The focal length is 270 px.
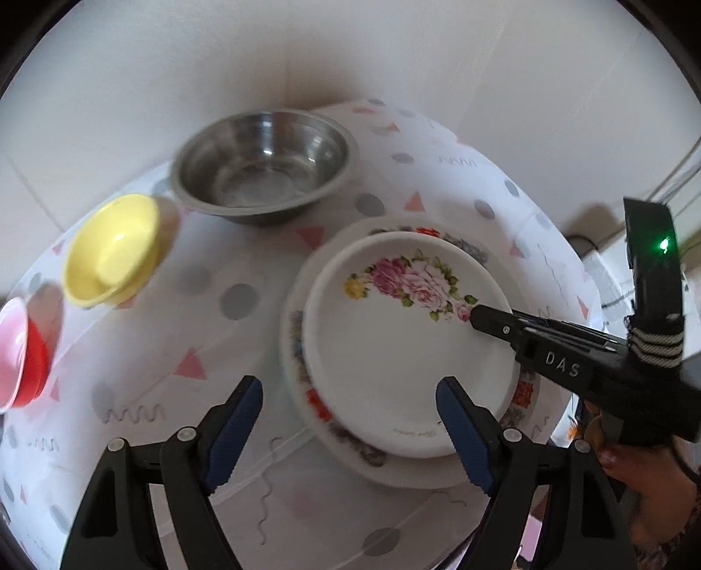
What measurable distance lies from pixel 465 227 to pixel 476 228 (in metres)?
0.017

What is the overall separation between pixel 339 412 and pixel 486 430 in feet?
0.296

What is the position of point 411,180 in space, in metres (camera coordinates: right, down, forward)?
(0.077, -0.143, 0.292)

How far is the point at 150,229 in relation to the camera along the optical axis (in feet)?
0.591

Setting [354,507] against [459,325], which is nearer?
[354,507]

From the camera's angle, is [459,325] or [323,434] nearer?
[323,434]

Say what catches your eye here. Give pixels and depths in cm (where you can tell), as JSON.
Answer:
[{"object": "yellow bowl", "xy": [114, 250]}, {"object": "white power strip", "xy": [614, 281]}, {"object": "steel bowl", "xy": [263, 167], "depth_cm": 27.4}, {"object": "red bowl", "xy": [31, 352]}]

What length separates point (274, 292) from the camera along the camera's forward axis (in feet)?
0.699

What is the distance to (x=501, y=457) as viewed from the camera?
61 mm

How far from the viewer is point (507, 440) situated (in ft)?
0.209

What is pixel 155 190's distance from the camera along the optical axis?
24.4cm

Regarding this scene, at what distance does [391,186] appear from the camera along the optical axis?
28.3 centimetres

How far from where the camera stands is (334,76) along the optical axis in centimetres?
34.5

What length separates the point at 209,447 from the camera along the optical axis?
0.205 ft

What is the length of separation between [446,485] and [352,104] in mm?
517

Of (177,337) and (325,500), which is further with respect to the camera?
(177,337)

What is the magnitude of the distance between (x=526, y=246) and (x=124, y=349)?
458 mm

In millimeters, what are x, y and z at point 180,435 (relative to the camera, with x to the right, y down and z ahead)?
(-52, 42, 64)
